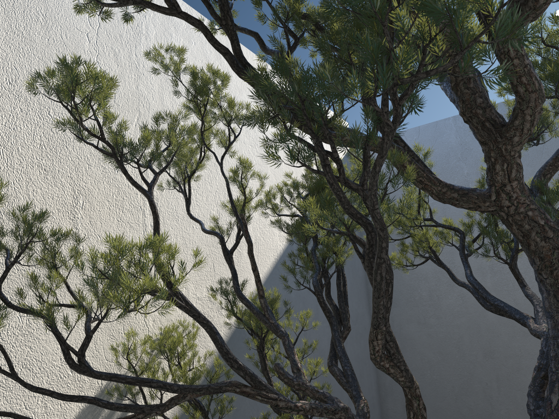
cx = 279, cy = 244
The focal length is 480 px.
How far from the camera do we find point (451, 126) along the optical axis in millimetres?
4379

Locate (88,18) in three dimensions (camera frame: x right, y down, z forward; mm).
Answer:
(-906, -1073, 2293)

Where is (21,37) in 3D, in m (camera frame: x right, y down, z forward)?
(-1.06, -0.85, 1.98)

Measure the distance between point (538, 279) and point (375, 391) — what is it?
331 cm

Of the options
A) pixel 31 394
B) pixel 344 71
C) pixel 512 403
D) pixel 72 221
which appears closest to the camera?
pixel 344 71

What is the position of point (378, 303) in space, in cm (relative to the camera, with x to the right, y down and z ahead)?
(22, 13, 108)

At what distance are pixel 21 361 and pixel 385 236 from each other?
1467 millimetres

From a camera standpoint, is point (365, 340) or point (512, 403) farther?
point (365, 340)

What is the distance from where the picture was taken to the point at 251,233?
3.15 m

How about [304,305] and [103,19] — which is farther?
[304,305]

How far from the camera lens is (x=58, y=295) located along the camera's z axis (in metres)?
1.93

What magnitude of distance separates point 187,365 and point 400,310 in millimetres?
2825

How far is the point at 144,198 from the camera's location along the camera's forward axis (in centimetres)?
241

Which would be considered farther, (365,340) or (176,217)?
(365,340)

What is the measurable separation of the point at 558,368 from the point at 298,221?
111 centimetres

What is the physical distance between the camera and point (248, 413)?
111 inches

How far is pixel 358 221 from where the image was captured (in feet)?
3.75

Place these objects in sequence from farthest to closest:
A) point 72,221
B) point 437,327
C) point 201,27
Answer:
1. point 437,327
2. point 72,221
3. point 201,27

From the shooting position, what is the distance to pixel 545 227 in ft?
4.40

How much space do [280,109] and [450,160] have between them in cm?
356

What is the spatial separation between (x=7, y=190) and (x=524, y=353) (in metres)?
3.79

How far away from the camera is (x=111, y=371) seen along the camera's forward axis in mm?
2083

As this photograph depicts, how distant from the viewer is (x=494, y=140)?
4.29 ft
